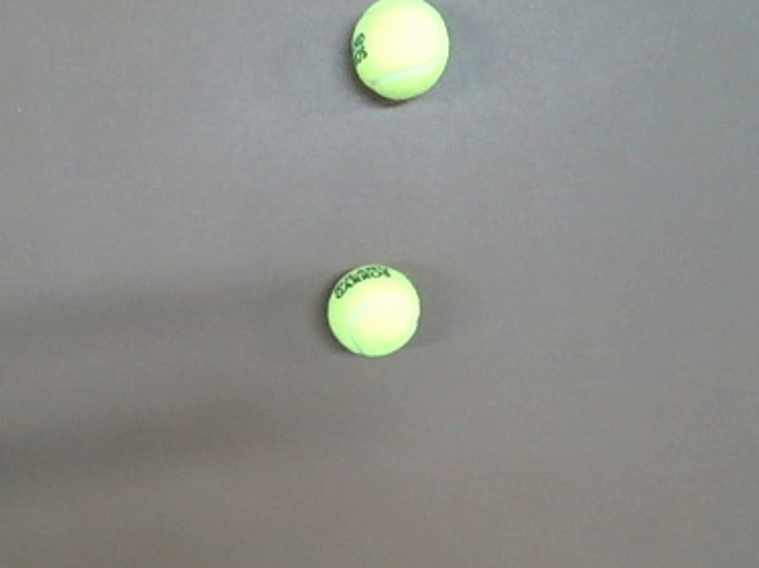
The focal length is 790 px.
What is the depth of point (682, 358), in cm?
63.8
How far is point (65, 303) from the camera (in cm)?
61.0
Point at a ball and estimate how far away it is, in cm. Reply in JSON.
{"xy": [402, 37], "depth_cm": 52.5}
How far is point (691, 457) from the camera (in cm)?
65.6
